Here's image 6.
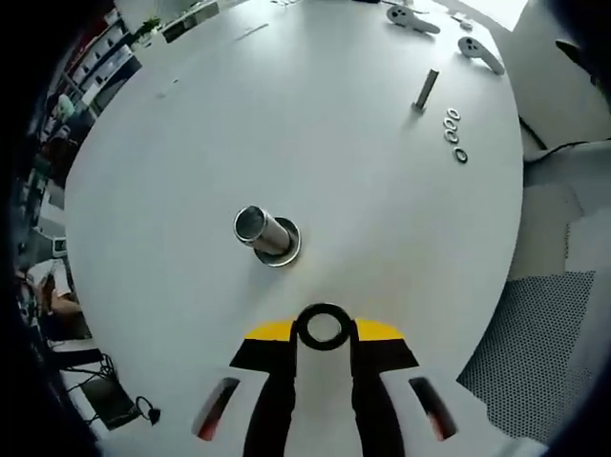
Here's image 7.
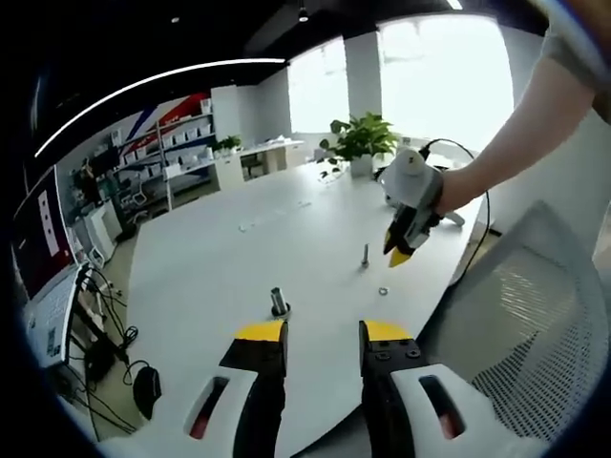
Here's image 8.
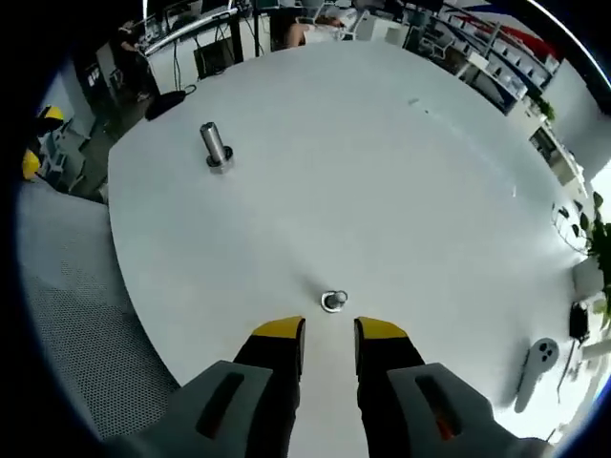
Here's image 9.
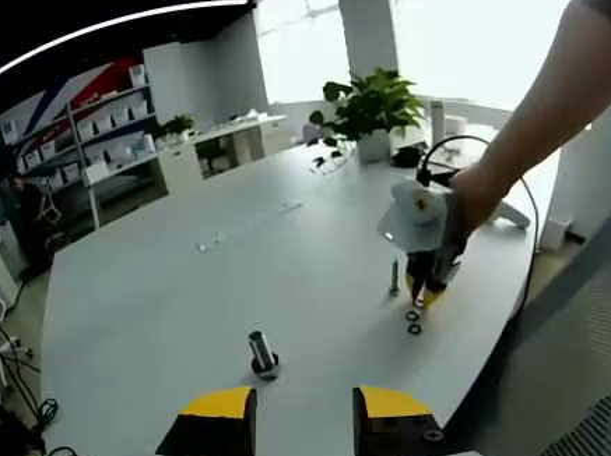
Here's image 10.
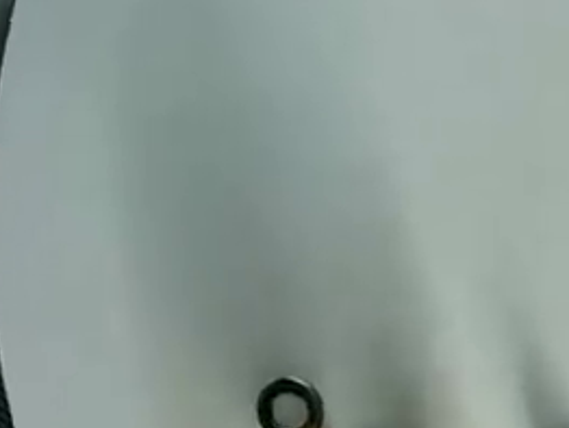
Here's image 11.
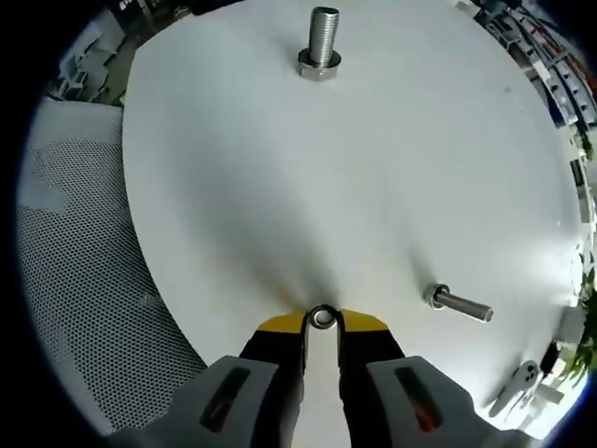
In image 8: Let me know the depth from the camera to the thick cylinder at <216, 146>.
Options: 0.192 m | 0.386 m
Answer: 0.192 m
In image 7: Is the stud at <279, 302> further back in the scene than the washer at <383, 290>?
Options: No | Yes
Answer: No
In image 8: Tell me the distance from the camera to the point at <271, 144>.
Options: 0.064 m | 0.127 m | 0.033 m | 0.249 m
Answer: 0.249 m
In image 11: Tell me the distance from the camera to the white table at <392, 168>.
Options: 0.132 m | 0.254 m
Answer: 0.132 m
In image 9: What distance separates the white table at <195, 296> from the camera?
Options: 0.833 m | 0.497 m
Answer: 0.497 m
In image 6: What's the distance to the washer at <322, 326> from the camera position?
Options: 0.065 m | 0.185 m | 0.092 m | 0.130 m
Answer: 0.130 m
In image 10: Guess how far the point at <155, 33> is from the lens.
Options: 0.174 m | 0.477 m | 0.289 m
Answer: 0.174 m
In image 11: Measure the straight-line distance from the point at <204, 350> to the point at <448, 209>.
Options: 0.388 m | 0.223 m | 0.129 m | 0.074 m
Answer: 0.223 m
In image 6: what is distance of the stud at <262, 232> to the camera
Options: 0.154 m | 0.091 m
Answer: 0.091 m
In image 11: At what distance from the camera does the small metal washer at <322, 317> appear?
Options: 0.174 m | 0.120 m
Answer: 0.120 m
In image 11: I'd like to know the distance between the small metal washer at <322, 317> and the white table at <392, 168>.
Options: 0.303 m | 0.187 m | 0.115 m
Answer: 0.115 m
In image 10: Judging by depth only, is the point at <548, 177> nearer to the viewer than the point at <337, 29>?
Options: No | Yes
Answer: Yes
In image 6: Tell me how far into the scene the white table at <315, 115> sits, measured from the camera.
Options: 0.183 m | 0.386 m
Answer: 0.183 m
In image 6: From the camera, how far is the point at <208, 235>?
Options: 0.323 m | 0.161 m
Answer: 0.161 m
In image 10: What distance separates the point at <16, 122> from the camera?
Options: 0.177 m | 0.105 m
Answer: 0.177 m
